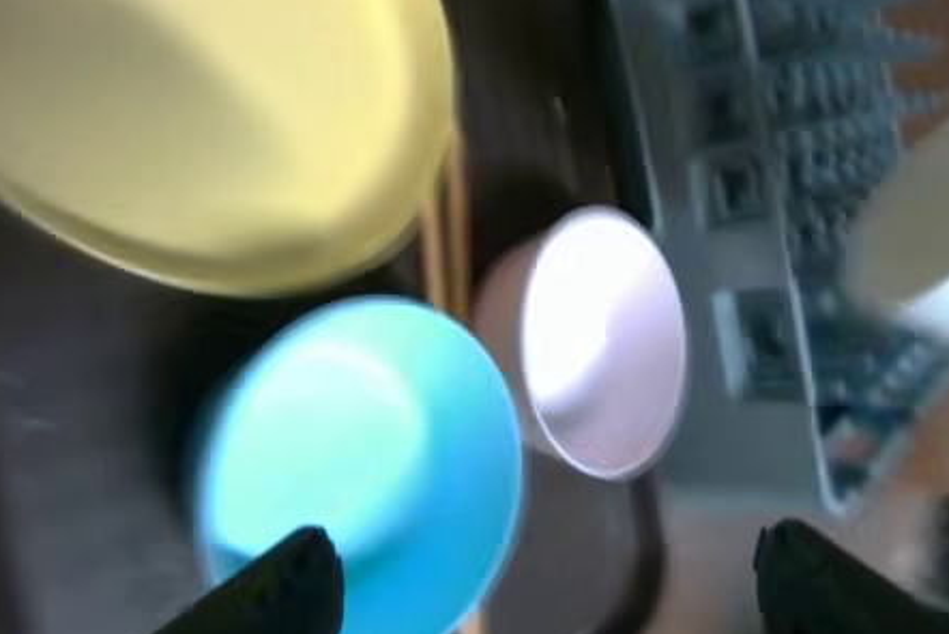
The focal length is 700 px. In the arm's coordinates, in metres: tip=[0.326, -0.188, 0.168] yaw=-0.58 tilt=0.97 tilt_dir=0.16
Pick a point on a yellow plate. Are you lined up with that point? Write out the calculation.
Yellow plate: at (177, 78)
Where the gripper would land if lowered vertically: (535, 560)
Gap right in the picture: about 0.005 m (as if seen from straight overhead; perspective puts the point's pixel left of the landing spot)
Gap up in the picture: about 0.129 m
Picture right, in the arm's axes = (cos(yaw), sin(yaw)) = (cos(-0.58), sin(-0.58)) = (0.836, -0.548)
Picture up, in the arm's axes = (-sin(yaw), cos(yaw)) = (0.548, 0.836)
Move = gap right * picture right + gap up * picture up = 0.005 * (0.836, -0.548) + 0.129 * (0.548, 0.836) = (0.075, 0.105) m
New position = tip + move = (0.326, -0.188) + (0.075, 0.105) = (0.401, -0.083) m
Distance to move = sqrt(0.075^2 + 0.105^2) = 0.129 m
Lined up (within 0.02 m)? 0.129 >= 0.02, so no
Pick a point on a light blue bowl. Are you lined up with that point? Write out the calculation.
Light blue bowl: at (361, 443)
Where the gripper would land if lowered vertically: (535, 560)
Gap right in the picture: about 0.082 m (as if seen from straight overhead; perspective puts the point's pixel left of the landing spot)
Gap up in the picture: about 0.006 m
Picture right, in the arm's axes = (cos(yaw), sin(yaw)) = (cos(-0.58), sin(-0.58)) = (0.836, -0.548)
Picture up, in the arm's axes = (-sin(yaw), cos(yaw)) = (0.548, 0.836)
Move = gap right * picture right + gap up * picture up = 0.082 * (0.836, -0.548) + 0.006 * (0.548, 0.836) = (0.072, -0.040) m
New position = tip + move = (0.326, -0.188) + (0.072, -0.040) = (0.398, -0.228) m
Distance to move = sqrt(0.072^2 + (-0.040)^2) = 0.082 m
Lined up (within 0.02 m)? 0.082 >= 0.02, so no
